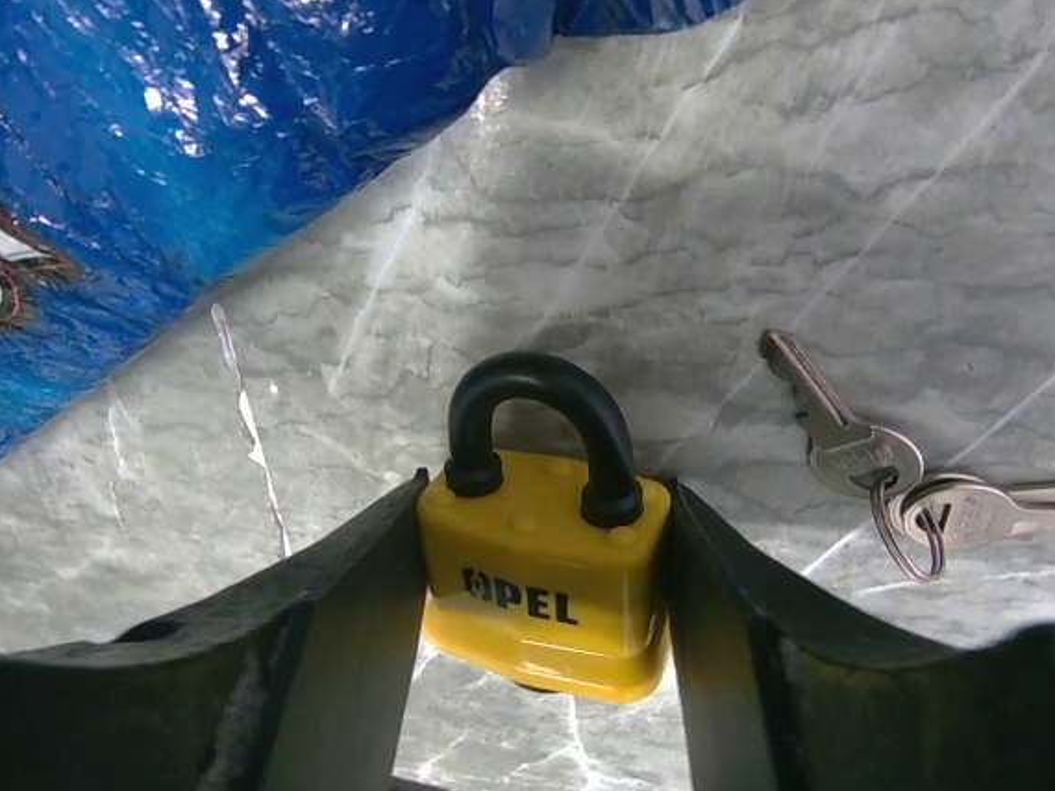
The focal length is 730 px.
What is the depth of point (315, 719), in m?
0.076
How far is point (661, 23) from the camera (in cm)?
7.6
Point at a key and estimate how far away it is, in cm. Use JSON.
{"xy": [852, 452], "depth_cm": 13.0}
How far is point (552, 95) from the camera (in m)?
0.102
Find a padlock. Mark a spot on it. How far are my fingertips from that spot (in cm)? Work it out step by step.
Where the fingertips would meet: at (546, 494), depth ~ 14.9 cm
Padlock: at (541, 545), depth ~ 11.9 cm
Forward = object depth - fingertip depth = 11.9 - 14.9 = -3.0 cm
Right of the fingertips ~ 0.0 cm
Down from the fingertips ~ 0.5 cm
Distance = sqrt(forward**2 + right**2 + down**2) = sqrt((-3.0)**2 + 0.0**2 + 0.5**2) = 3.0 cm
